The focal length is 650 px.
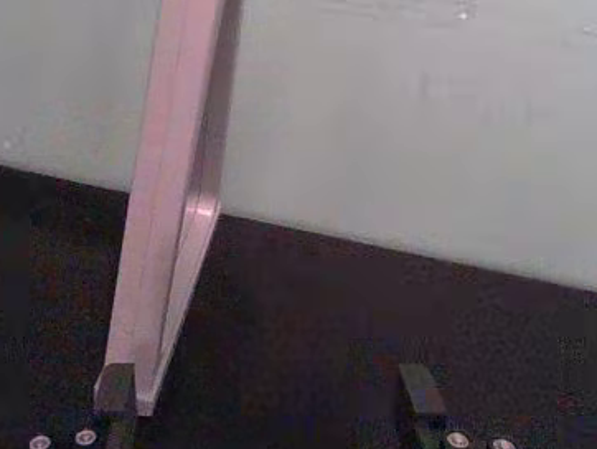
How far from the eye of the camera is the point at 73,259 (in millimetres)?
353

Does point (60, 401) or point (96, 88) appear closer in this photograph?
point (60, 401)

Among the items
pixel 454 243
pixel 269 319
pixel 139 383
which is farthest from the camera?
pixel 454 243

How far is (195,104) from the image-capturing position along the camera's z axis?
0.23 metres

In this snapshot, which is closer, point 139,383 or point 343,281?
point 139,383

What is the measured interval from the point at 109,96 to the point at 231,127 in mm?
80

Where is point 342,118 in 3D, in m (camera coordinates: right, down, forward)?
(0.026, -0.065, 0.396)

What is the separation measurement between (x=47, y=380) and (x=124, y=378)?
149 mm

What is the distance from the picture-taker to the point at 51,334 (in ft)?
1.00

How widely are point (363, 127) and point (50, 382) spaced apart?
229 millimetres

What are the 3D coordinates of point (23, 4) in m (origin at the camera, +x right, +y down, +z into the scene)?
(-0.164, -0.132, 0.367)

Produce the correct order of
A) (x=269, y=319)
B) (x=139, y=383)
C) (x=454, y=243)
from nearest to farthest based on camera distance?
(x=139, y=383), (x=269, y=319), (x=454, y=243)

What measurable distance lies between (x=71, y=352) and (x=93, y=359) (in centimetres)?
1.1

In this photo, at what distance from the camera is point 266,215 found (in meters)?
0.43

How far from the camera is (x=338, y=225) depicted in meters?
0.43

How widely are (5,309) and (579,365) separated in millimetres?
308

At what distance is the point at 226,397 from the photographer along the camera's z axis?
0.30m

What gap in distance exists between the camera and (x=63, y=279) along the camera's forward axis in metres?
0.34

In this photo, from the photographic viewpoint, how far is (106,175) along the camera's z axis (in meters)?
0.42

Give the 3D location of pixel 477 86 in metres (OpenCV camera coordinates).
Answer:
(0.103, -0.080, 0.383)

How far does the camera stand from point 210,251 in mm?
386

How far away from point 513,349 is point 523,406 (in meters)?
0.04

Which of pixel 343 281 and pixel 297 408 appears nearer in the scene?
pixel 297 408
